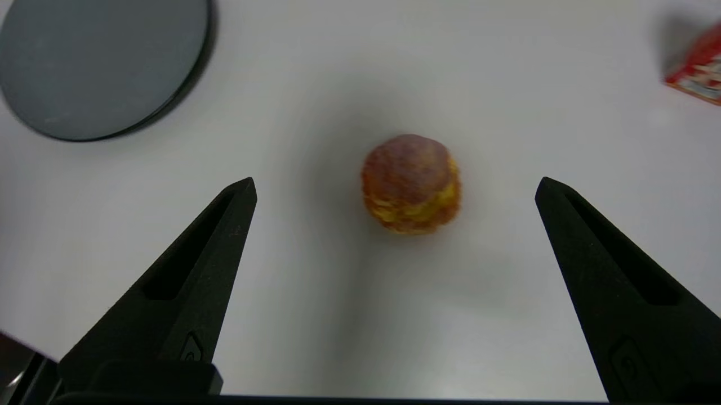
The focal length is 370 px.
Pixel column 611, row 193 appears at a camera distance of 296 mm.
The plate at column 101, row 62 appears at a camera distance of 367 mm.
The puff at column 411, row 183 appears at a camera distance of 256 mm.
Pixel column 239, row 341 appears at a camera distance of 291 mm.
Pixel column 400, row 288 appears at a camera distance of 291 mm.
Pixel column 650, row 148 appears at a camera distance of 302 mm.
